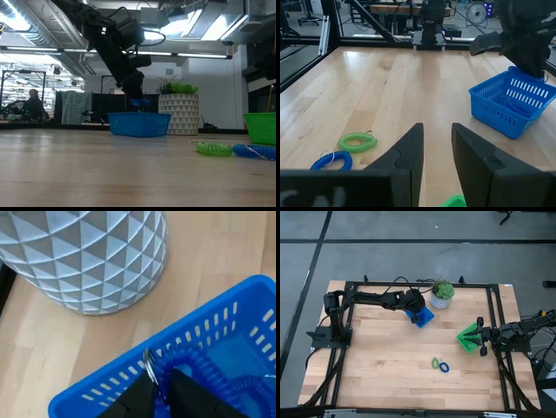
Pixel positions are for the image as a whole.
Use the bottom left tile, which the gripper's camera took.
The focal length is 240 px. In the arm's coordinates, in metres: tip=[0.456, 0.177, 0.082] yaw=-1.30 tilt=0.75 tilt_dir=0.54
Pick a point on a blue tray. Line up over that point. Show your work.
Blue tray: at (226, 325)
Spot straight below the gripper: (178, 403)
Error right in the image ≈ 0.038 m
Error up in the image ≈ 0.049 m
Image right, in the arm's axes = (cos(yaw), sin(yaw)) = (cos(-1.30), sin(-1.30)) = (0.267, -0.964)
Image up, in the arm's axes = (-sin(yaw), cos(yaw)) = (0.964, 0.267)
Move = error right · image right + error up · image up = 0.038 · (0.267, -0.964) + 0.049 · (0.964, 0.267) = (0.057, -0.024) m
New position = tip + move = (0.456, 0.177) + (0.057, -0.024) = (0.513, 0.153) m
Distance to move = √(0.057² + (-0.024)²) = 0.062 m
Lined up already (within 0.02 m)? 0.062 ≥ 0.02, so no
